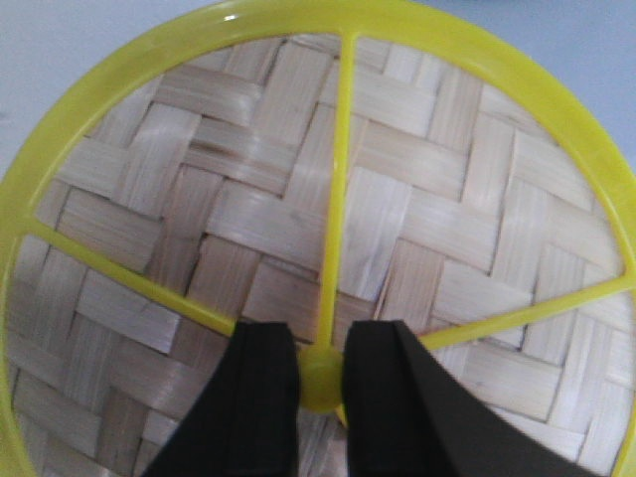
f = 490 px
For this image, determine the depth of point x=614, y=306.
A. 26.3 centimeters
B. 8.2 centimeters
C. 14.7 centimeters
Answer:
C
How far away does point x=627, y=106 sit from the point where this was shot?
A. 18.5 centimeters
B. 28.9 centimeters
C. 70.2 centimeters
D. 45.0 centimeters
Answer:
B
Is point x=618, y=101 farther from the camera than point x=509, y=82?
A. No
B. Yes
Answer:
B
Work out how far point x=590, y=311 is from the camera's viewpoint.
A. 14.5 centimeters
B. 4.3 centimeters
C. 6.5 centimeters
D. 9.7 centimeters
Answer:
A
Is the distance from the camera to point x=575, y=50 greater than the distance to point x=91, y=399?
A. No
B. Yes
Answer:
B
